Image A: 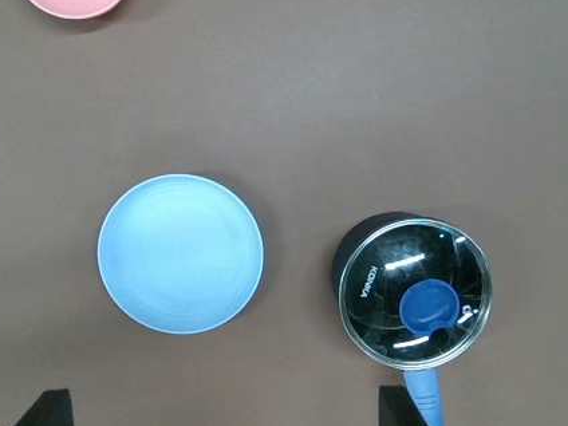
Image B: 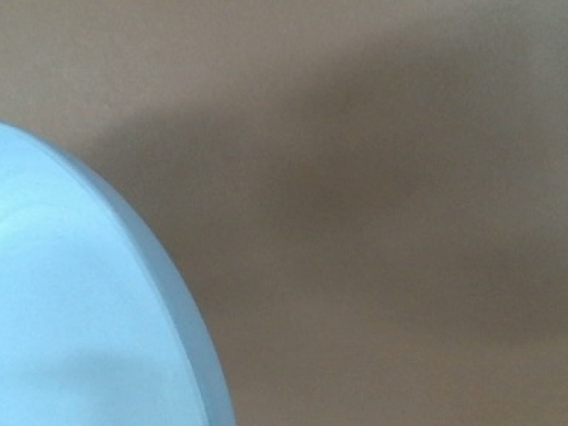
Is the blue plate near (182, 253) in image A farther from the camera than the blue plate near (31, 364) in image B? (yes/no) yes
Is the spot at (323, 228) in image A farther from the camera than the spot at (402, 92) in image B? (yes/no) yes
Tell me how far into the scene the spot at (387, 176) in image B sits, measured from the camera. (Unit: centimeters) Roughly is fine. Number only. 37
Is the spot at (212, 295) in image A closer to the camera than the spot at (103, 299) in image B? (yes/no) no
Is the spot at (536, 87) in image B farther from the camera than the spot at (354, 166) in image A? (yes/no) no
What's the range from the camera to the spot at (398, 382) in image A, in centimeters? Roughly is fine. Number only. 69
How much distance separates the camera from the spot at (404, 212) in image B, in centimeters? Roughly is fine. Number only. 38
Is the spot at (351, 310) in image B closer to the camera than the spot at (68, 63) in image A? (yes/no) yes
